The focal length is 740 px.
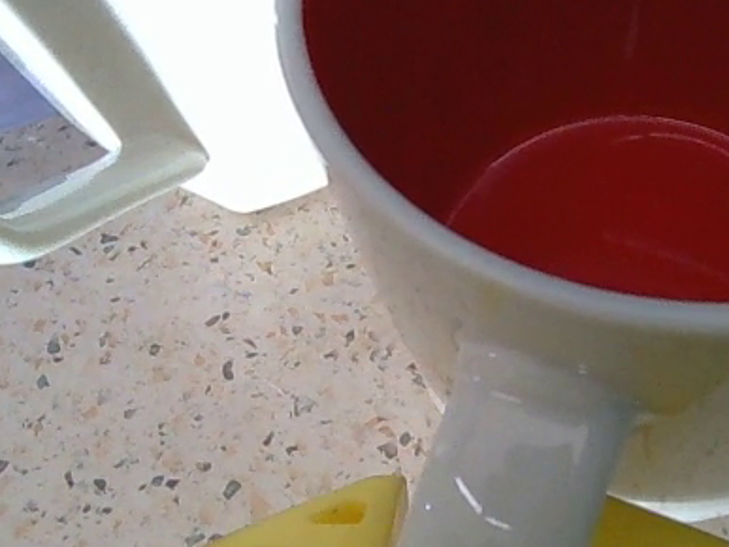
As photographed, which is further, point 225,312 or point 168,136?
point 225,312

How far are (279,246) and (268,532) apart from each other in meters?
0.087

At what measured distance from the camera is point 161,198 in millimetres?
172

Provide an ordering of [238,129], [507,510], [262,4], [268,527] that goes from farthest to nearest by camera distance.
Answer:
[238,129] > [262,4] > [268,527] > [507,510]

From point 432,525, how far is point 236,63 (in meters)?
0.079

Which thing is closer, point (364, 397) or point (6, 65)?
point (364, 397)

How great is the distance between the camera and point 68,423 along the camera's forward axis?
15.0cm

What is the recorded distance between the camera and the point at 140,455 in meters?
0.143

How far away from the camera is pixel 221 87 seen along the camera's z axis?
11.8 centimetres

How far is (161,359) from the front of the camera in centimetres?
15.2

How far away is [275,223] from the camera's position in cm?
16.1

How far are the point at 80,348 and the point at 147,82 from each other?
6.6cm

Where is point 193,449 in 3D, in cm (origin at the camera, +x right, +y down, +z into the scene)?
(-3.1, 3.2, 14.1)

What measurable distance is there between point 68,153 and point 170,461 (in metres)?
0.084

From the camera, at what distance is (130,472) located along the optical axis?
14.2 cm

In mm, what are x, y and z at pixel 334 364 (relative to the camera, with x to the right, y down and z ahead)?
(-5, 17, 143)

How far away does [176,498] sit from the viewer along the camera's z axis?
0.451ft

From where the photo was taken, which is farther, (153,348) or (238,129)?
(153,348)

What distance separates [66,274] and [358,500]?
10.7 centimetres

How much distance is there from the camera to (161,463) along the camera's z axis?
0.464 feet

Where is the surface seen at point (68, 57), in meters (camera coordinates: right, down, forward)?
(-0.042, -0.031, 0.109)

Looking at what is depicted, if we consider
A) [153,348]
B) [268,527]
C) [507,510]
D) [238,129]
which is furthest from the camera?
[153,348]

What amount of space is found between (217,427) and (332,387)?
0.022 metres
